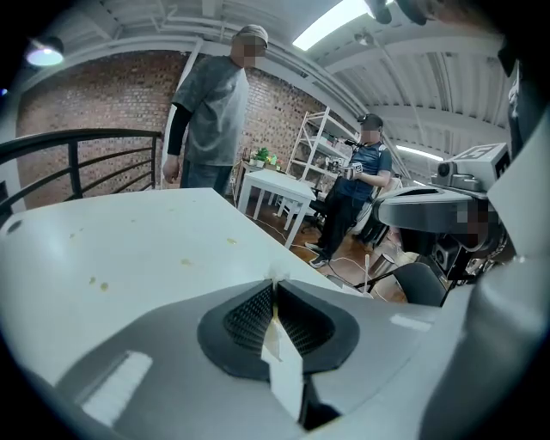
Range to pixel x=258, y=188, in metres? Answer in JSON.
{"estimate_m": 2.544}
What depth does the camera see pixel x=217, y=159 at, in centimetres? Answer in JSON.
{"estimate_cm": 64.7}
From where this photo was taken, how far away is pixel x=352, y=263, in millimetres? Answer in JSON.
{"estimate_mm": 1751}
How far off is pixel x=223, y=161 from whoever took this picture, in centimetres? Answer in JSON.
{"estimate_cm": 67.7}
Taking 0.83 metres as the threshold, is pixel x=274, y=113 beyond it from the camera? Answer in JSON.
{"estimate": true}
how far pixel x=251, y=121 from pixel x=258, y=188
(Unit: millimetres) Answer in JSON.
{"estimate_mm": 1230}
